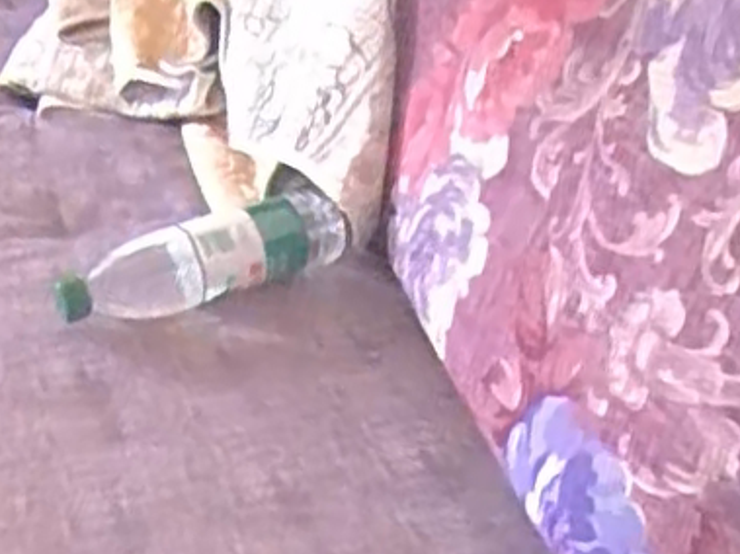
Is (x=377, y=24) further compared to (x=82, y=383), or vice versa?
(x=377, y=24)

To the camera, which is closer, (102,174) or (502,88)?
(502,88)

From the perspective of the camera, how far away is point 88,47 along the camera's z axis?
1.187 m

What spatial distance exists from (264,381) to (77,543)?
0.195m

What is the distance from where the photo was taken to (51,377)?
31.13 inches

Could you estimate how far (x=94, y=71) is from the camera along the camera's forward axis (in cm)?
116.7

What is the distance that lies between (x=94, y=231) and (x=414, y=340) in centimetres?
29.7

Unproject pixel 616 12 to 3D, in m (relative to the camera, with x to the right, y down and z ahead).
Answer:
(0.144, -0.155, 0.688)

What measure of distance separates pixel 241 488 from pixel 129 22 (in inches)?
24.82

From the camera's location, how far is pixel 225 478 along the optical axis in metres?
0.719

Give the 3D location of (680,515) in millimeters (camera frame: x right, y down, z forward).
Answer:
(143, 110, 546)

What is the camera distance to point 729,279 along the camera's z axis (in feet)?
1.764

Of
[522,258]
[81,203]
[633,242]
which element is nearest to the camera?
[633,242]

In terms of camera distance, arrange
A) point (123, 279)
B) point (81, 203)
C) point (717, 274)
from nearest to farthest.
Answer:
point (717, 274), point (123, 279), point (81, 203)

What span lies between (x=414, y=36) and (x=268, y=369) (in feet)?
0.935

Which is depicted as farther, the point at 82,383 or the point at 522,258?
the point at 82,383

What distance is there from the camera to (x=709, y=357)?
0.543 m

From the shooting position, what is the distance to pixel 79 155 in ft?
3.549

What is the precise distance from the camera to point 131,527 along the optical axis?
0.674 m

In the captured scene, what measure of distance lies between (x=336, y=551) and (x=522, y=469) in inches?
4.58

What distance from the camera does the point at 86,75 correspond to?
116.6 cm

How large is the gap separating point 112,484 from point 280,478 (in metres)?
0.103

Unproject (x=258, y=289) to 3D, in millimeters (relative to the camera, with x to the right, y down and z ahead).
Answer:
(-86, 10, 899)
